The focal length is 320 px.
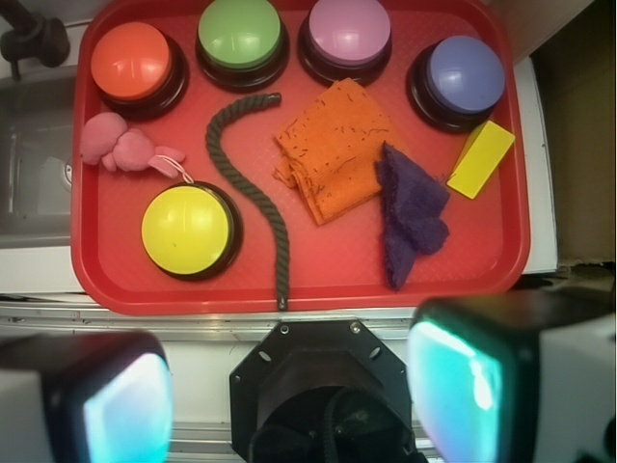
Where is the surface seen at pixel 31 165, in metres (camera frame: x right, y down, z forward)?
(-0.262, -0.071, 0.297)

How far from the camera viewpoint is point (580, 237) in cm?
27.3

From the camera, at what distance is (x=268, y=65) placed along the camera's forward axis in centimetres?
27.8

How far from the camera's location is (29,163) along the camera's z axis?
11.72 inches

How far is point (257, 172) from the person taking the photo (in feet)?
0.961

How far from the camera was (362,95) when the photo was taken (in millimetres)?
276

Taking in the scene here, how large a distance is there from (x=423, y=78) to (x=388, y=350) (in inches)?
9.47

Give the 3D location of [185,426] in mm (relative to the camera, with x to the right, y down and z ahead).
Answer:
(-99, 175, 282)

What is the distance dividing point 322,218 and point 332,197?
2.1 centimetres

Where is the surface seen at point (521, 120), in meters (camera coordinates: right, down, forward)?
(0.222, -0.113, 0.293)

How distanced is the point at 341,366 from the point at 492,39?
1.096ft

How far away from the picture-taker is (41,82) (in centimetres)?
30.1

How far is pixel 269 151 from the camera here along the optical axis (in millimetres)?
294

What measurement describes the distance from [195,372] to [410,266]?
21.5 cm

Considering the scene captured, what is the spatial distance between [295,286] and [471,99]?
0.225 meters

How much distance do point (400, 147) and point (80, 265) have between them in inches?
11.96

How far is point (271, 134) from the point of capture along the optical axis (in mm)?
295

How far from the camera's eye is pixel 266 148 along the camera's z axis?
294 mm
